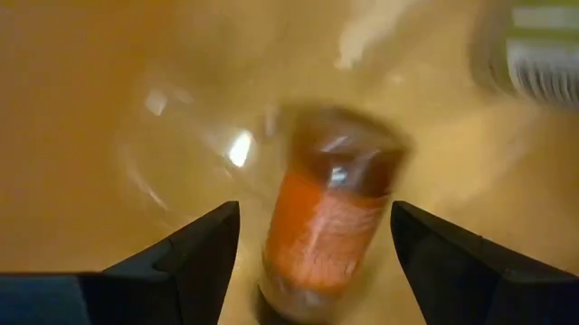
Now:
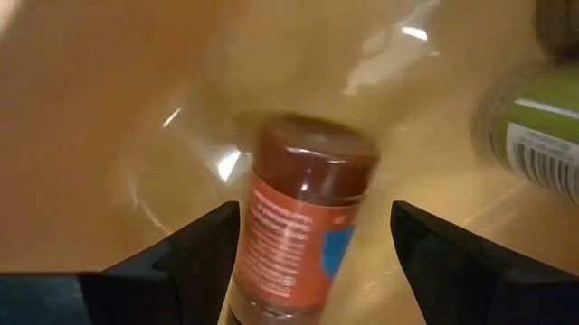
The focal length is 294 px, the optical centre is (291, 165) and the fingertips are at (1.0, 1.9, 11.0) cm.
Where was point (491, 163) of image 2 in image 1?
[495, 92]
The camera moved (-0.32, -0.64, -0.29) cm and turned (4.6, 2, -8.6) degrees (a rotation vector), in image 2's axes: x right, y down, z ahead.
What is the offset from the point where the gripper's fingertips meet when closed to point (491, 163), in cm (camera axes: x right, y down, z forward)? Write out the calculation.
Match in image 1: (495, 92)
Lens distortion: small, but the shift is too small to rely on once the turn is undone
Depth ~ 13.7 cm
Right of the camera = (x - centre x) * depth / focal length = (491 - 291) * 13.7 / 294 = 9.3 cm
Down from the camera = (y - centre y) * depth / focal length = (163 - 165) * 13.7 / 294 = -0.1 cm
From the fingertips = (right, down, depth) - fingertips = (9.3, -0.1, 13.7) - (1.0, 1.9, 11.0) = (8.3, -2.0, 2.7) cm
If I closed now, would that point be between the fingertips? no
